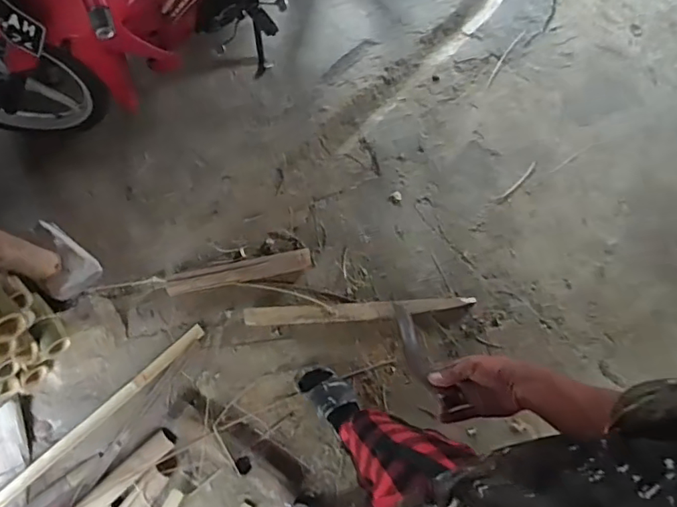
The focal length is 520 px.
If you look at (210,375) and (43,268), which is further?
(210,375)

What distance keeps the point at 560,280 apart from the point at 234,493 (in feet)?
3.776

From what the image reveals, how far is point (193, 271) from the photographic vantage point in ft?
5.076

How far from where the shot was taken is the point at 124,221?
1536mm

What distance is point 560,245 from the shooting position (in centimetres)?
166.8

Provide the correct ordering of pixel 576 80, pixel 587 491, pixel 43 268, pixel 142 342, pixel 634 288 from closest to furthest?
1. pixel 587 491
2. pixel 43 268
3. pixel 142 342
4. pixel 634 288
5. pixel 576 80

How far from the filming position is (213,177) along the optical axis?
1.588 m

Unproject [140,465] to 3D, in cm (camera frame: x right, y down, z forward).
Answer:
(-54.5, 58.4, 139.4)

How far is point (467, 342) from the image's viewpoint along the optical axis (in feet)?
5.163

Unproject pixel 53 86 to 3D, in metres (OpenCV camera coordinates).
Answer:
(-0.784, -0.461, 1.381)

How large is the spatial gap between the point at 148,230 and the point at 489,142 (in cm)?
112.9

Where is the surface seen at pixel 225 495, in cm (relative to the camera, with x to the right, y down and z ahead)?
(-31.7, 67.5, 143.3)

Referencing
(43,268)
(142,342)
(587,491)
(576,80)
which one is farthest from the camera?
(576,80)

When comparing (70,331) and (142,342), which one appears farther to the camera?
(142,342)

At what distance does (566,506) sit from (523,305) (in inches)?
54.91

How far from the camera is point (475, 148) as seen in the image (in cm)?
173.5

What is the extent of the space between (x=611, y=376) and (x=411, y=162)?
866 millimetres

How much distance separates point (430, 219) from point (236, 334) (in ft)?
2.296

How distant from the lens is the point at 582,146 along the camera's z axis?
1790 mm

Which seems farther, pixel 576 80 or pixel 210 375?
pixel 576 80

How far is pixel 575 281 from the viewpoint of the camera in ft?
5.428

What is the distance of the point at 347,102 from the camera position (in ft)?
5.648

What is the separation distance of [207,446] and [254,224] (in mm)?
646
